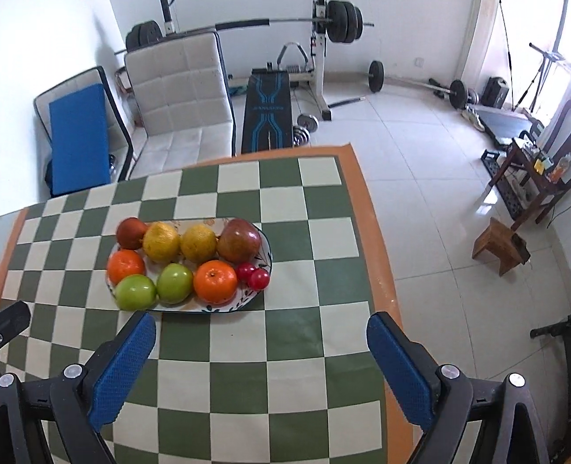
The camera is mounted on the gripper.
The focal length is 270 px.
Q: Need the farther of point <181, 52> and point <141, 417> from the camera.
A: point <181, 52>
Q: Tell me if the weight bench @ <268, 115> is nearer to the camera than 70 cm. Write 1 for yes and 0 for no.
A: 0
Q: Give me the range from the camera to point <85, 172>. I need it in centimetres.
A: 87
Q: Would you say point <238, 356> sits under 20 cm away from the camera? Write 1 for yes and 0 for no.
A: 0
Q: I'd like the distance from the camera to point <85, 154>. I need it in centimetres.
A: 86
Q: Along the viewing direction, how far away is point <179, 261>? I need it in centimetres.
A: 41
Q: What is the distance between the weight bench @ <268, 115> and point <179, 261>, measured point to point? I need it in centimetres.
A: 139
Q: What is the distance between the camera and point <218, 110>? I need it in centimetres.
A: 105
